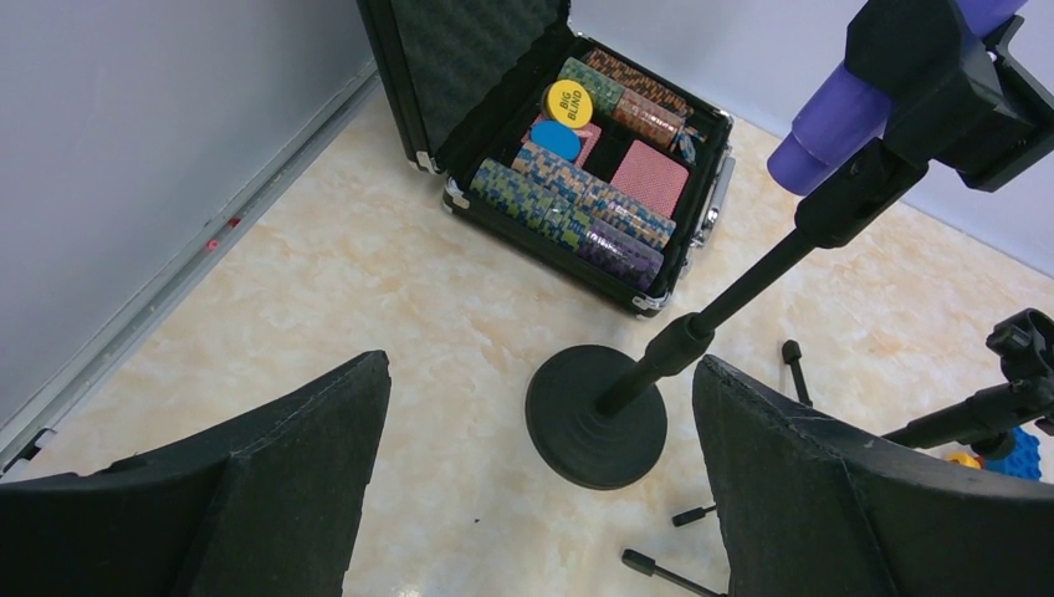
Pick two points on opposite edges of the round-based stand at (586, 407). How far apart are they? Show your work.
Actual size ≈ 10.7 cm
Endpoints: (546, 361), (644, 474)
Size in the image = √((644 − 546)² + (474 − 361)²) = 150 px
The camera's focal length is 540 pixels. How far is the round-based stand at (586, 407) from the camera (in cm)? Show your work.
Depth = focal length × actual size ÷ size in the image = 540 × 10.7 ÷ 150 = 38.5 cm
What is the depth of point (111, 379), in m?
0.33
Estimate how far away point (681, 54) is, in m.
0.68
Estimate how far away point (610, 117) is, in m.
0.56
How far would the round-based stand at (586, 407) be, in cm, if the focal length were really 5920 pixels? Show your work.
Depth = focal length × actual size ÷ size in the image = 5920 × 10.7 ÷ 150 = 422.3 cm
